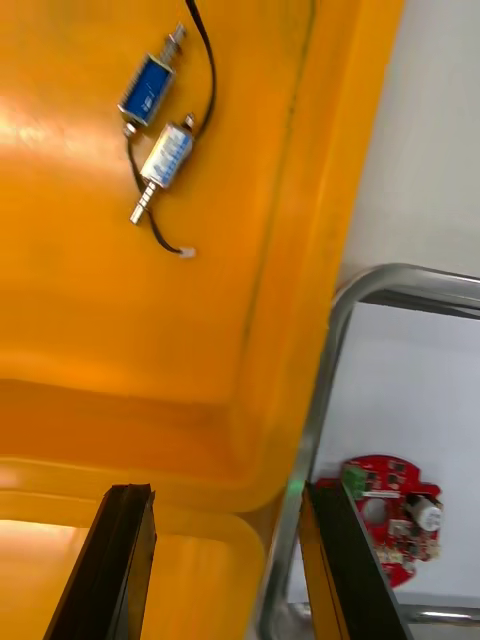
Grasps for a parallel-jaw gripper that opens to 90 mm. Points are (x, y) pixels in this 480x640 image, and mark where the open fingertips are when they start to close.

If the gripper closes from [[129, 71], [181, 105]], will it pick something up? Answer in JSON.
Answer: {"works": true}

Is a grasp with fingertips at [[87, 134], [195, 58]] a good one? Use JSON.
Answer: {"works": true}

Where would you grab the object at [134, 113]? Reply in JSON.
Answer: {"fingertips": [[101, 136], [195, 78]]}

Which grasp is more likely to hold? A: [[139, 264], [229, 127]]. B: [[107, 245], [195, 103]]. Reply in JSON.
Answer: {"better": "B", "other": "slips"}

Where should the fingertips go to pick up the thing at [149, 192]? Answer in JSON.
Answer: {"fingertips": [[126, 160], [189, 199]]}

